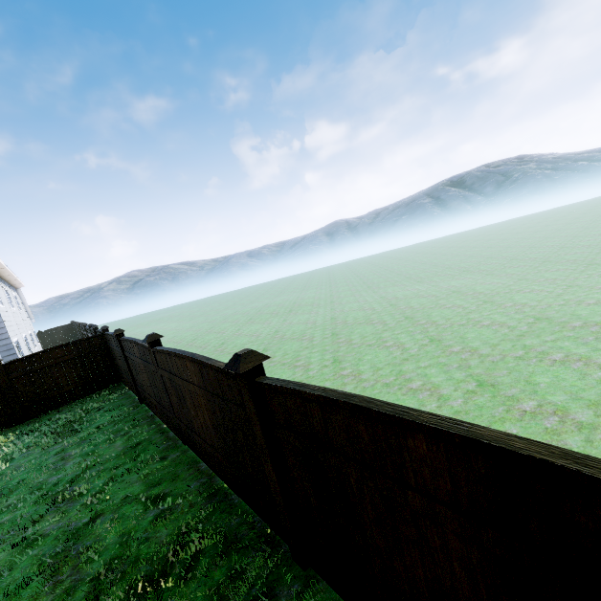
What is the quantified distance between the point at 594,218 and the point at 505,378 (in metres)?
28.7

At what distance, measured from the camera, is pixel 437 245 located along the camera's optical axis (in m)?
37.3

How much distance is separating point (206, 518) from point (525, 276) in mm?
14151

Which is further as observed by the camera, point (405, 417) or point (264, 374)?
point (264, 374)

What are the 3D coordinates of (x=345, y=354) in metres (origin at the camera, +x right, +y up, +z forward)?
(1.25, -1.50, 8.45)

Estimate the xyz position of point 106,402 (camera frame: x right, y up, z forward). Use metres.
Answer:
(-6.21, -3.27, 9.76)

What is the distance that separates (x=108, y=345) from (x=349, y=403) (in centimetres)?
1208

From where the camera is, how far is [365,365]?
24.4 feet

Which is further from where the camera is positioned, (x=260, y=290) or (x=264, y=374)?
(x=260, y=290)

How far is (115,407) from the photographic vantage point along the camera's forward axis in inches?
359

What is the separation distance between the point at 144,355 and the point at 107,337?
5.70 meters

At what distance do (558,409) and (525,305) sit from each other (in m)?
5.44

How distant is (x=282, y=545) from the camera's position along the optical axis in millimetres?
3309

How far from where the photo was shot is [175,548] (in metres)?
3.63

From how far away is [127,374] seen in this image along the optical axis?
378 inches

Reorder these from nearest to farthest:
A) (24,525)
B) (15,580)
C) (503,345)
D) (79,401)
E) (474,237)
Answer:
(15,580) < (24,525) < (503,345) < (79,401) < (474,237)

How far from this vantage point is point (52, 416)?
9.77 meters

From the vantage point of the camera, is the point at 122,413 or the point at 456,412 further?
the point at 122,413

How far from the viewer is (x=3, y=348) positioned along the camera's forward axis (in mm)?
13518

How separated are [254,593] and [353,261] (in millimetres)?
46327

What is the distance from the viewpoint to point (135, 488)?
16.3ft

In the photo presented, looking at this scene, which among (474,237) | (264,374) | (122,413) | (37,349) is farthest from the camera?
(474,237)

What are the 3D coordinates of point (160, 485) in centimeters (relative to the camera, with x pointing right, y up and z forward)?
(-225, -297, 488)
